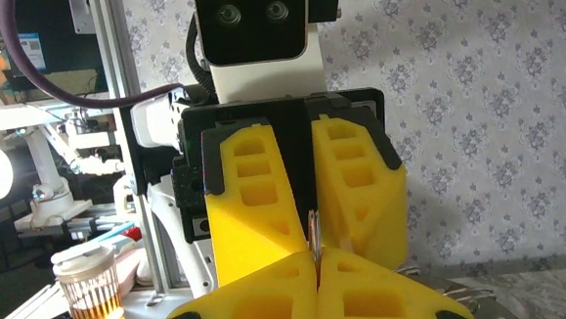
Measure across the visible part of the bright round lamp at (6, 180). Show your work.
Actual size ≈ 9.9 cm
Opposite edges: (6, 155), (6, 195)
Apparent size = 195 - 155 = 40 px
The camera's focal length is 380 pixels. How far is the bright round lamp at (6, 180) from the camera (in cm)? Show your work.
Depth = focal length · actual size / apparent size = 380 · 9.9 / 40 = 94.0 cm
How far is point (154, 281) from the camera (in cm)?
74.3
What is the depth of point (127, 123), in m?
0.471
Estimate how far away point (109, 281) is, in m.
0.655
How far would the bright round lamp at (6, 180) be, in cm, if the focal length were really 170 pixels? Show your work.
Depth = focal length · actual size / apparent size = 170 · 9.9 / 40 = 42.1 cm
